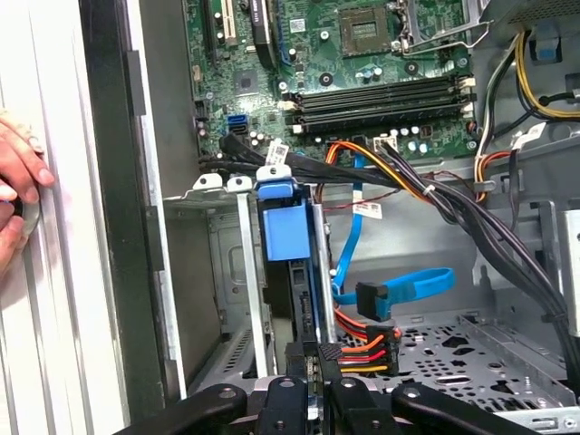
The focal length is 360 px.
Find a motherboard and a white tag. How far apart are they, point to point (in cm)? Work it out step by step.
Motherboard: at (306, 74), depth: about 32.0 cm
White tag: at (372, 210), depth: about 27.6 cm
Difference in the image plane: about 13.2 cm
Depth difference = 32.0 - 27.6 = 4.4 cm
Straight-line distance = sqrt(difference in the image plane^2 + depth difference^2) = sqrt(13.2^2 + 4.4^2) = 13.9 cm
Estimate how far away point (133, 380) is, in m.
0.171
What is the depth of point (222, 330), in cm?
33.9
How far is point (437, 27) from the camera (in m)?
0.312
